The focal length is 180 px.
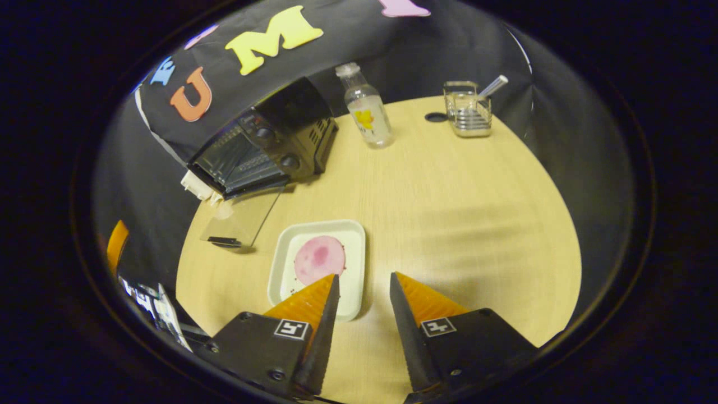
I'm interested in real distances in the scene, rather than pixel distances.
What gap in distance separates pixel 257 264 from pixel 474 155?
1.366 ft

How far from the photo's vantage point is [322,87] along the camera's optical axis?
17.74 inches

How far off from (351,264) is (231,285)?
0.26 metres

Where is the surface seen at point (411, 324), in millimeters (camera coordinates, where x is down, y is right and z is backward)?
(72, 27, -74)

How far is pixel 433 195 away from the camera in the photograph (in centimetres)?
22.4

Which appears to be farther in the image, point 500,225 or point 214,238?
point 214,238

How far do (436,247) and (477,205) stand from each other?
0.08 metres

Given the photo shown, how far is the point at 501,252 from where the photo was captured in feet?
0.48

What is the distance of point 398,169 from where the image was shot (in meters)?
0.28

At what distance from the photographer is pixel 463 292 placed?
0.14 metres

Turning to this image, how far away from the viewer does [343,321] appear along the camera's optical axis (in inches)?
6.21

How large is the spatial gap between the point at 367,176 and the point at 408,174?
0.07 m

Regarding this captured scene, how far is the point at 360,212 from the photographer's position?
250 millimetres

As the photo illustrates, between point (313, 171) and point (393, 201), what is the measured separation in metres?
0.16

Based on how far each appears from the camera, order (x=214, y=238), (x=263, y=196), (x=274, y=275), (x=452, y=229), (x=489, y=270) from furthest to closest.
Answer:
(x=263, y=196) → (x=214, y=238) → (x=274, y=275) → (x=452, y=229) → (x=489, y=270)

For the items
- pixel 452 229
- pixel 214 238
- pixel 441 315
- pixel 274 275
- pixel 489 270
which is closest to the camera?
pixel 441 315

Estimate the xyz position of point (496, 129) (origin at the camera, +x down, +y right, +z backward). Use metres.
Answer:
(-0.174, 0.271, -0.250)

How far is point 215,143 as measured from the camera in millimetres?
245

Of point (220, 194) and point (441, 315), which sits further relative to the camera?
point (220, 194)

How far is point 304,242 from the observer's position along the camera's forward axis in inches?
9.89

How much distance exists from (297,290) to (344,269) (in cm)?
7.6

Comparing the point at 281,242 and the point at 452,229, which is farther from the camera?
the point at 281,242

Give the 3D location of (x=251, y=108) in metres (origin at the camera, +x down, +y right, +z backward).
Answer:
(-0.158, -0.155, -0.185)
